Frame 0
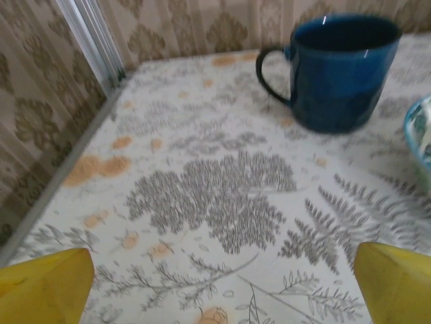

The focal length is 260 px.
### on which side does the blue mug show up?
right

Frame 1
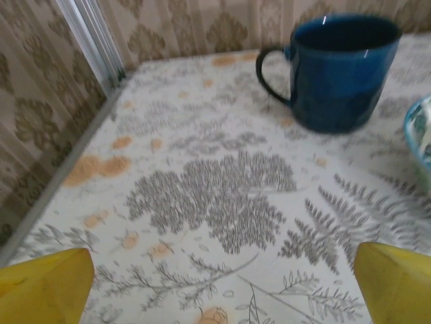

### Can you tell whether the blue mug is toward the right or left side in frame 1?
right

